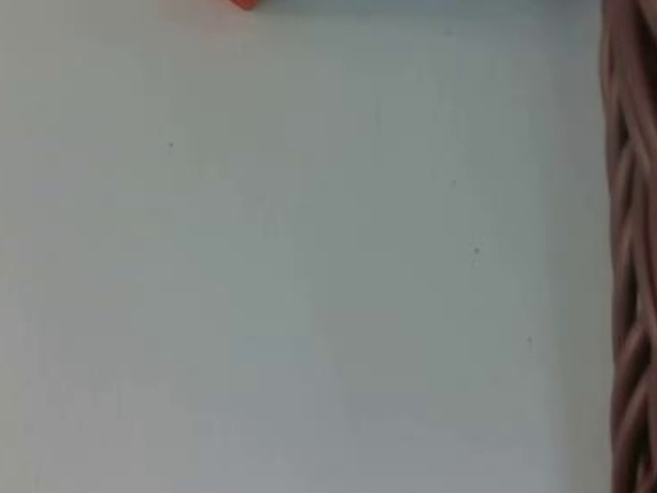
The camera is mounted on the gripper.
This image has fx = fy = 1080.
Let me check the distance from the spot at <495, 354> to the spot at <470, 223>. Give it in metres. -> Approximately 0.041 m.
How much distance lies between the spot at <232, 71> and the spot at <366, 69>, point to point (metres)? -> Approximately 0.042 m.
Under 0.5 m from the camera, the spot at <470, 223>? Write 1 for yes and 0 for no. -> 1
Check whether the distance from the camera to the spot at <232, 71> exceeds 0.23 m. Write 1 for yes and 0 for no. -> 1
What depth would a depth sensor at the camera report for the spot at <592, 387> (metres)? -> Approximately 0.338 m.
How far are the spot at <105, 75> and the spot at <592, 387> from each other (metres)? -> Approximately 0.175 m.
